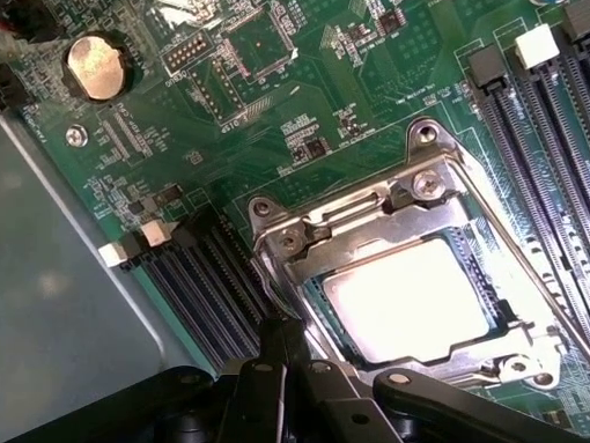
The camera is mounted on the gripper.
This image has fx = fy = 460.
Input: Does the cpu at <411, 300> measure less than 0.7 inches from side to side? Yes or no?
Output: No.
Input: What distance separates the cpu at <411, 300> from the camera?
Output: It's about 14.5 centimetres away.
